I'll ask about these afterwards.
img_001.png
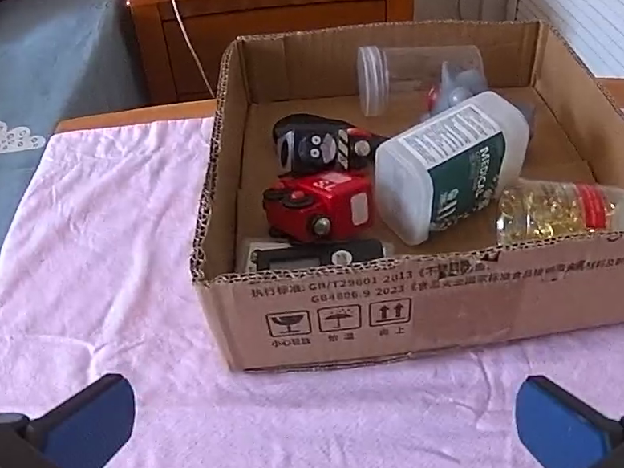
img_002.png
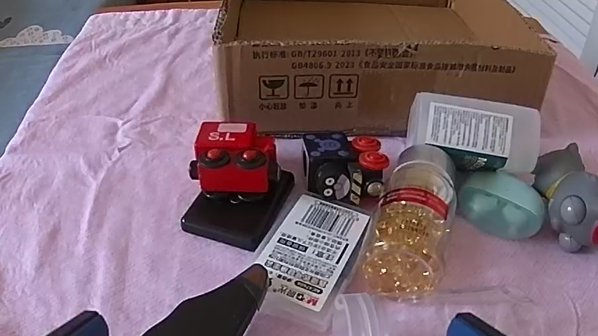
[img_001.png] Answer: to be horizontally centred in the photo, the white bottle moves left.
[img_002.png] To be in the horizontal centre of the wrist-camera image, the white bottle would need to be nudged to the left.
